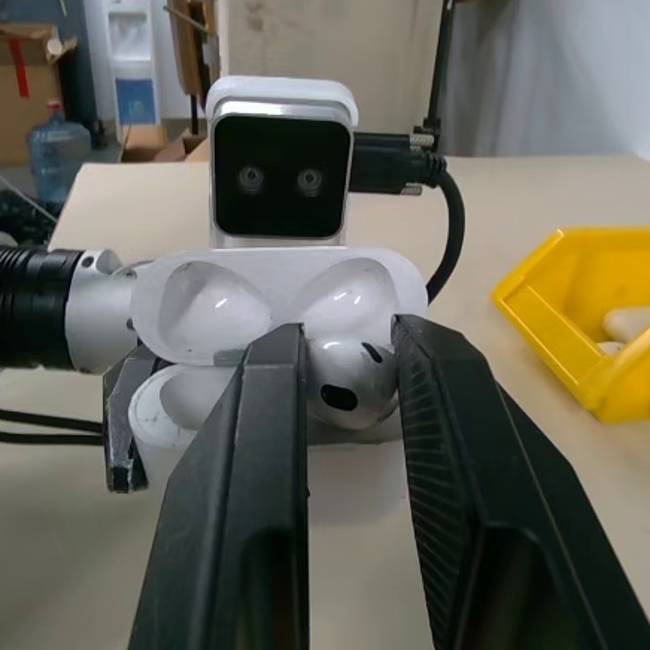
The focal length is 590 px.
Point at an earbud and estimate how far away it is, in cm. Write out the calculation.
Location: (352, 377)
Opposite edges: (351, 340), (351, 428)
Size in pixels = 428 - 340 = 88 px
Real size ≈ 1.5 cm
Depth = focal length * real size / size in pixels = 590 * 1.5 / 88 = 10.1 cm
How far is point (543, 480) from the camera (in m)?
0.06
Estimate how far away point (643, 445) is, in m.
0.31
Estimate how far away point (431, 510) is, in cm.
7.0
